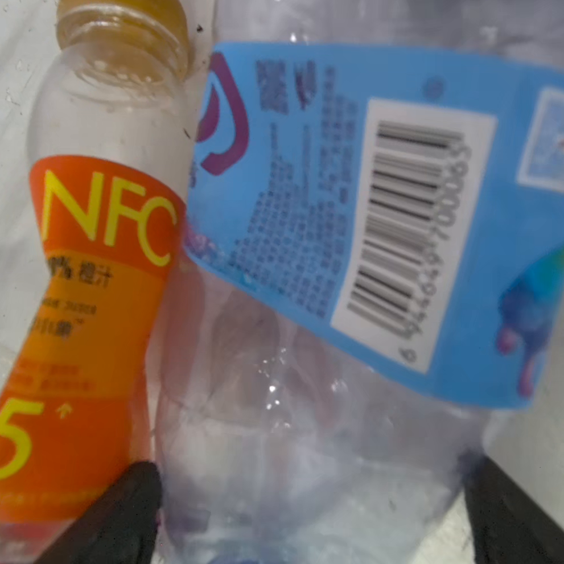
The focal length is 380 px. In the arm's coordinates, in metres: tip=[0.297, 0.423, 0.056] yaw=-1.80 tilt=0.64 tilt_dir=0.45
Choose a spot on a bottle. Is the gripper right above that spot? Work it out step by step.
Bottle: pixel (28, 464)
Spot straight below the gripper: (350, 421)
Gap right in the image ≈ -0.043 m
Gap up in the image ≈ 0.012 m, after correcting for the viewing angle (in raw pixels, the point is below the landing spot)
Image right, in the arm's axes = (cos(yaw), sin(yaw)) = (cos(-1.80), sin(-1.80)) = (-0.227, -0.974)
Image up, in the arm's axes = (-sin(yaw), cos(yaw)) = (0.974, -0.227)
Move = gap right × image right + gap up × image up = -0.043 × (-0.227, -0.974) + 0.012 × (0.974, -0.227) = (0.021, 0.039) m
New position = tip + move = (0.297, 0.423) + (0.021, 0.039) = (0.318, 0.462) m
Length of the move = √(0.021² + 0.039²) = 0.044 m
Lined up (within 0.02 m)? 0.044 ≥ 0.02, so no
